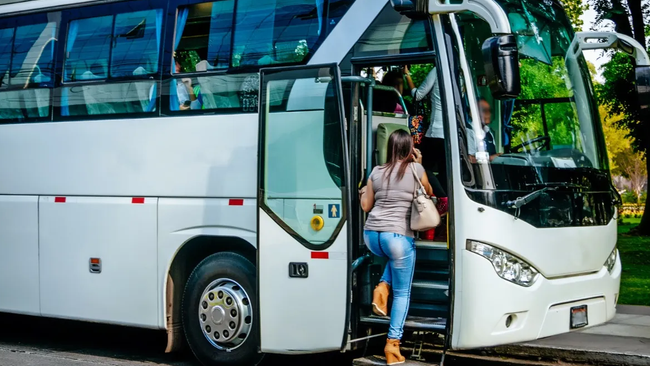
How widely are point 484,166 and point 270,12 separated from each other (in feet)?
8.40

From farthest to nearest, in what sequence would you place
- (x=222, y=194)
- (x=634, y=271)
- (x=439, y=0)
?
(x=634, y=271)
(x=222, y=194)
(x=439, y=0)

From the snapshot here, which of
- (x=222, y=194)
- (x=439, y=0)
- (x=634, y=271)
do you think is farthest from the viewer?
(x=634, y=271)

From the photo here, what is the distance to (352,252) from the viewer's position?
7415 millimetres

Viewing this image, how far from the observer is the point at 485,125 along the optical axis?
7.01m

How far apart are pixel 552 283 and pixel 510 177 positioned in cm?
90

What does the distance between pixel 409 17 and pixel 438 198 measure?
1622 millimetres

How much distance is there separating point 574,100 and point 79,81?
5009 mm

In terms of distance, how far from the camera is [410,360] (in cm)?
723

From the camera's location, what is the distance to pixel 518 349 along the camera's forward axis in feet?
29.7

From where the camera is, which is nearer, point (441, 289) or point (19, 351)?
point (441, 289)

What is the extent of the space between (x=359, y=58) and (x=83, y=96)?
3380 millimetres

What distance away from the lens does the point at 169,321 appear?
8.67 metres

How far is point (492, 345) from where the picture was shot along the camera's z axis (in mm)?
6807

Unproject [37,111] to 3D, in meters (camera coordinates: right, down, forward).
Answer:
(-3.13, -0.78, 9.64)

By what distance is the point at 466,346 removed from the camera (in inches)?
266

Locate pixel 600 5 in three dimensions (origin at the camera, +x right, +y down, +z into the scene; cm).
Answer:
(563, -361, 1819)

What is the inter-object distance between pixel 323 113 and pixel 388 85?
81cm

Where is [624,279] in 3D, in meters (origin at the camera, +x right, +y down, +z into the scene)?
(5.30, 1.71, 15.75)

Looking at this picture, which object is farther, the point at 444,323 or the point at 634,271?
the point at 634,271

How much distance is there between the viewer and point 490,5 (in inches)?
259

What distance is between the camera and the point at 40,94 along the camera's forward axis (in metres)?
9.64

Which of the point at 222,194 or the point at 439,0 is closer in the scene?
the point at 439,0
